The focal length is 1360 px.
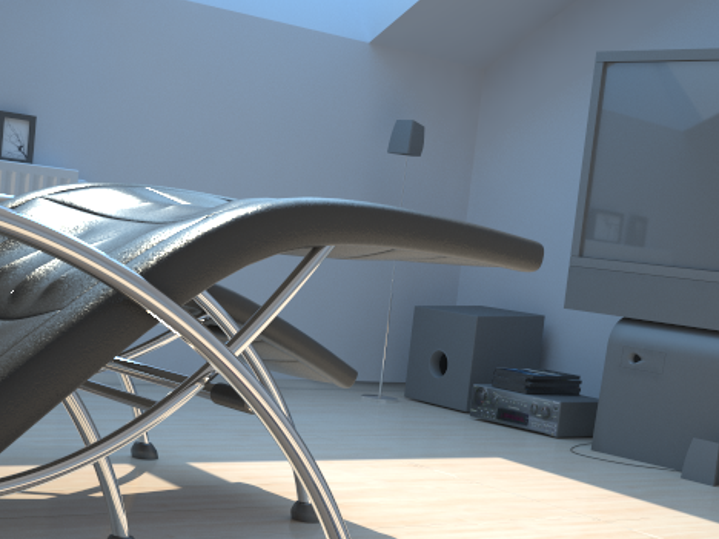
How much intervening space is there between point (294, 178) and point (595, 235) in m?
1.37

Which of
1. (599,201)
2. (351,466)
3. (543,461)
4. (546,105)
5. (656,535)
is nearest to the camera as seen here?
(656,535)

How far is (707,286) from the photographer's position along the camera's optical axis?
15.3 ft

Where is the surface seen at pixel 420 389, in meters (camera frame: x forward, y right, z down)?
(5.83, 0.26, 0.52)

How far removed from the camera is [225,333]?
3.00m

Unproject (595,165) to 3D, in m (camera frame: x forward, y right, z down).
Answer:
(5.07, 0.87, -0.38)

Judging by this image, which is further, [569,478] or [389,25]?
[389,25]

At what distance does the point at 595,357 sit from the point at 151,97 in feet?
6.87

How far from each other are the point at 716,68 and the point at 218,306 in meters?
2.47

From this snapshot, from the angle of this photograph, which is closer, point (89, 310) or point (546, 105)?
point (89, 310)

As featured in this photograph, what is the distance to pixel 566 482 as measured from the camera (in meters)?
4.10

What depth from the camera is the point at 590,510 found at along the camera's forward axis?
368cm

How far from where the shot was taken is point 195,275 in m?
1.80

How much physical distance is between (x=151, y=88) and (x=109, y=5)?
0.34m

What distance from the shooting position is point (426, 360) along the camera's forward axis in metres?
5.82

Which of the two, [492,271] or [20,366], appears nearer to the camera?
[20,366]

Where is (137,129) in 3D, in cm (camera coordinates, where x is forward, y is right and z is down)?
(528, -85, -53)

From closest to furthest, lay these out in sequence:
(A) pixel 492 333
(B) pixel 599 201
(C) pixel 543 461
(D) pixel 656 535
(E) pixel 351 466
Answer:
(D) pixel 656 535
(E) pixel 351 466
(C) pixel 543 461
(B) pixel 599 201
(A) pixel 492 333

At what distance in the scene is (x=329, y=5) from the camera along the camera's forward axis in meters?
5.89

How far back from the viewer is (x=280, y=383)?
19.0 ft

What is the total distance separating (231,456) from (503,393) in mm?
1698

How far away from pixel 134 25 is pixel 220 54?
0.39 metres

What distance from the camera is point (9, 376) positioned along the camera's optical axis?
5.47ft
